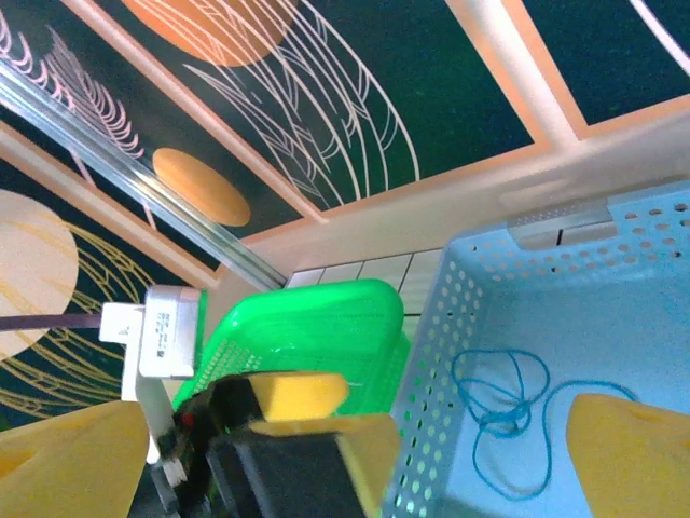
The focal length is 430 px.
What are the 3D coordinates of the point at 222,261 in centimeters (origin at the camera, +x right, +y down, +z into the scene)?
(-23.0, -0.3, 80.2)

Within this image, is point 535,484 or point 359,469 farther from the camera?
point 535,484

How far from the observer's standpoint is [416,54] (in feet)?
1.117

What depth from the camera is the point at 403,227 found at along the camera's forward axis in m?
0.545

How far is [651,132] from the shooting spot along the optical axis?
0.315 m

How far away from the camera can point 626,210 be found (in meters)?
0.305

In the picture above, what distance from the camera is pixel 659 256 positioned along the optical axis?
1.057 feet

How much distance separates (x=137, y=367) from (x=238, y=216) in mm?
549

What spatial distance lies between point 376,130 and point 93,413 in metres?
0.389

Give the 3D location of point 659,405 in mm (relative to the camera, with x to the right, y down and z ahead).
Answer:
(213, 96, 285)

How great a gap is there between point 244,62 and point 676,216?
39.2 centimetres

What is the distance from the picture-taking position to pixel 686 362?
0.289m

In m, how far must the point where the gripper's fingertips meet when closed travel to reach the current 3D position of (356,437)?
0.076

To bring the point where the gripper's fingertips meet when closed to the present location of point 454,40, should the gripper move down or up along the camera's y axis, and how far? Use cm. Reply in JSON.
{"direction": "up", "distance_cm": 20.2}

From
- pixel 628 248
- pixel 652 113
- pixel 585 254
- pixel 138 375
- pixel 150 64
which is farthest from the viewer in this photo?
pixel 150 64

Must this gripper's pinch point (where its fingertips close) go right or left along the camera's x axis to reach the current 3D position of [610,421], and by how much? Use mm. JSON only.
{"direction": "right", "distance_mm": 47}

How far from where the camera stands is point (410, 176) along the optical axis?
46.4 centimetres

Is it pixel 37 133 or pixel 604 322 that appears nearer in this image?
pixel 604 322

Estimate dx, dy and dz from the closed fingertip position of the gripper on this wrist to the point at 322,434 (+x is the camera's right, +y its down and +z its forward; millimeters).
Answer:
(-10, 30, 66)

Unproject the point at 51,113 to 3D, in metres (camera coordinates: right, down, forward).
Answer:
(-0.439, -0.224, 0.631)

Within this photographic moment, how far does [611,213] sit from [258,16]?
13.09 inches

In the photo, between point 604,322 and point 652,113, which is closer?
point 652,113

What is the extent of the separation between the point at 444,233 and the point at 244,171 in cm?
28.5

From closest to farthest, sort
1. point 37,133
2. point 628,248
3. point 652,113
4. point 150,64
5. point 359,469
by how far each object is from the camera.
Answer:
point 359,469 → point 652,113 → point 628,248 → point 150,64 → point 37,133

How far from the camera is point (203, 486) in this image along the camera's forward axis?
0.183 metres

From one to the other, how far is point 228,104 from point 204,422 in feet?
1.258

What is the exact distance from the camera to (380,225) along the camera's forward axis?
22.24 inches
